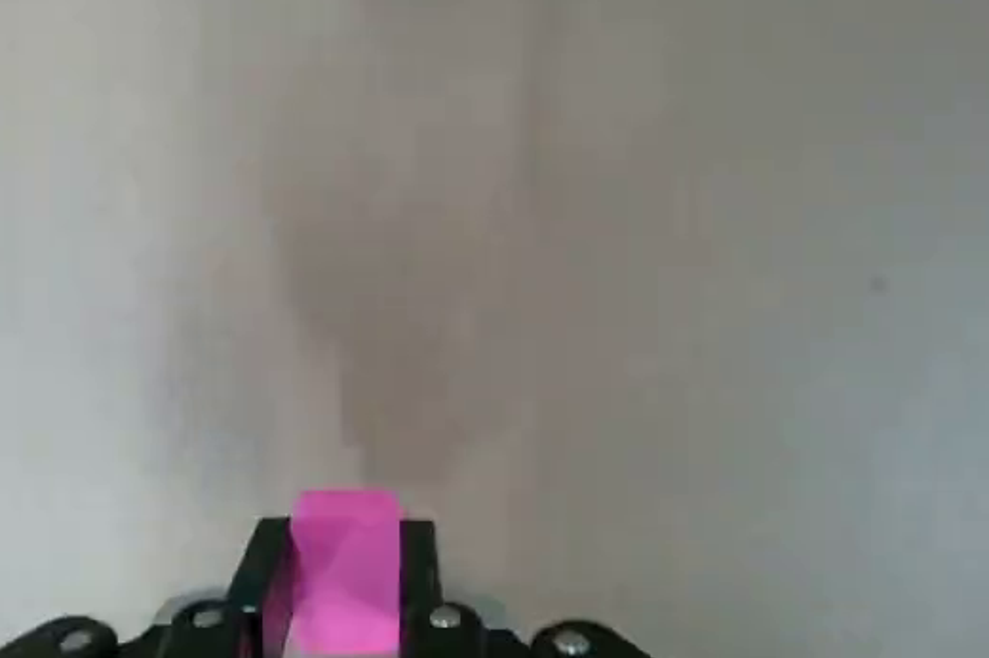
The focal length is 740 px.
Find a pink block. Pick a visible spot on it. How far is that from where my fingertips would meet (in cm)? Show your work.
Where the fingertips would meet: at (348, 558), depth ≈ 15.6 cm
Pink block: at (343, 531), depth ≈ 14.0 cm
Ahead = object depth - fingertip depth = 14.0 - 15.6 = -1.6 cm
Right of the fingertips ≈ 0.0 cm
Down from the fingertips ≈ -1.0 cm
Straight-line distance = sqrt(ahead^2 + right^2 + down^2) = sqrt((-1.6)^2 + 0.0^2 + (-1.0)^2) = 1.9 cm
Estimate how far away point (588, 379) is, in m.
0.192
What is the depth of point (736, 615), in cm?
20.6
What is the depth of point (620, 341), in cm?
18.9
